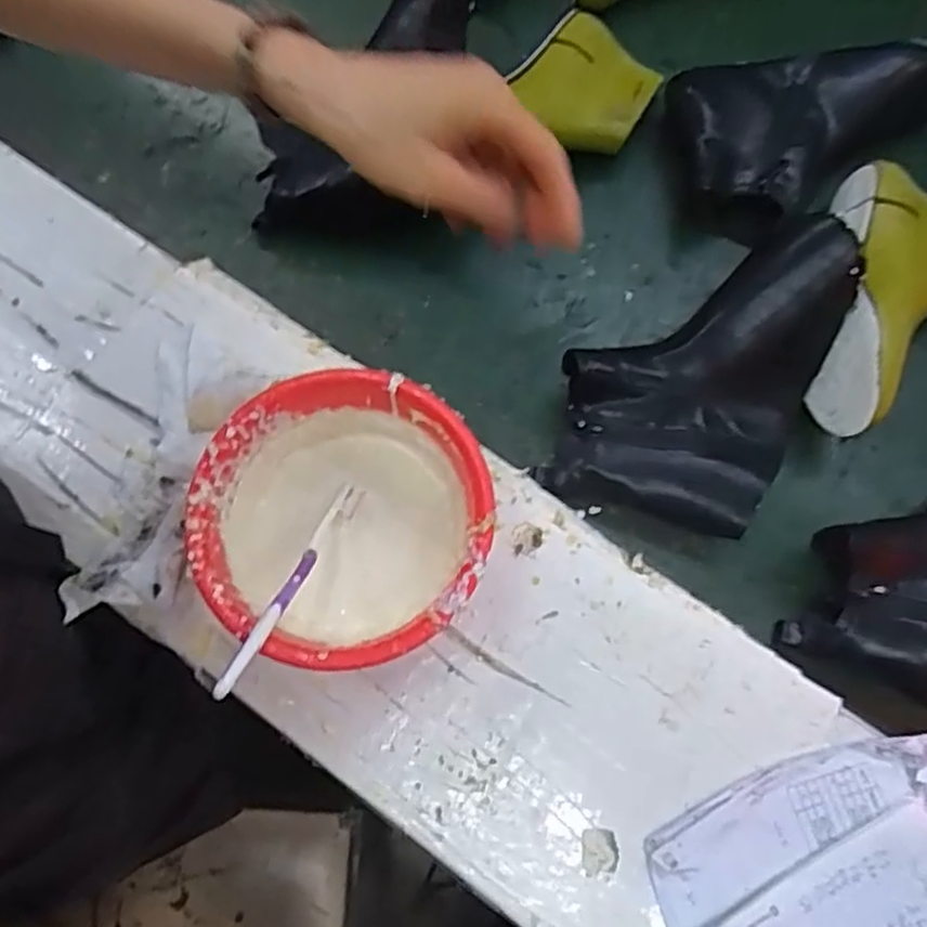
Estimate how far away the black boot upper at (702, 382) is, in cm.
58.0
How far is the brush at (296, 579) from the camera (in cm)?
47.8
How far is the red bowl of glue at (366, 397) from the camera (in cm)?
51.6
